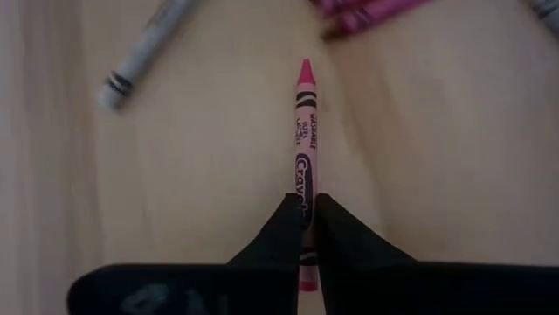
### need distance the magenta crayon near (305,131) to the spot at pixel (398,79)
A: 3.0 cm
B: 1.8 cm
C: 5.1 cm
D: 8.6 cm
C: 5.1 cm

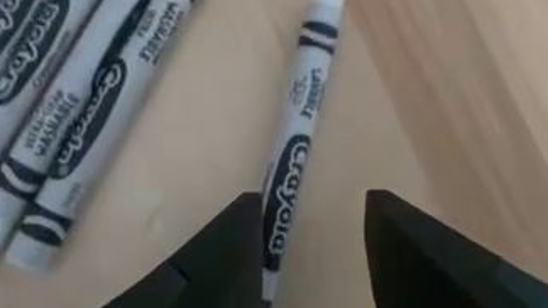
### need distance the lone grey crayon near (298,148) to the spot at pixel (73,278)
A: 3.1 cm
B: 5.5 cm
B: 5.5 cm

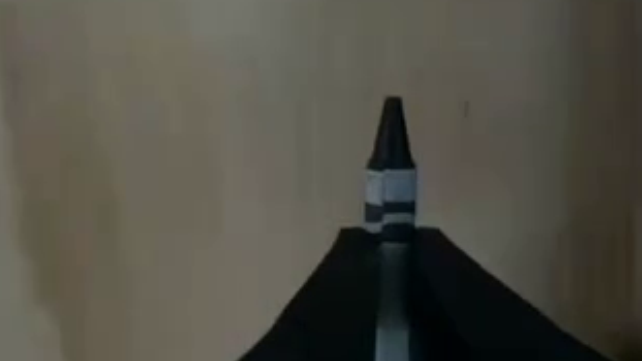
### need distance the spot at pixel (31,83) to the grey crayon near (389,174)
A: 9.1 cm
B: 5.7 cm
C: 3.5 cm
A: 9.1 cm

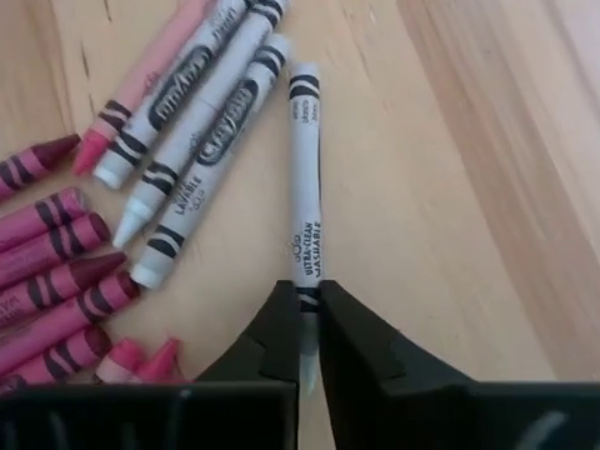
### need distance the crayons near (64,270) to the spot at pixel (275,129)
A: 0.9 cm
B: 6.9 cm
C: 1.7 cm
D: 3.4 cm
B: 6.9 cm

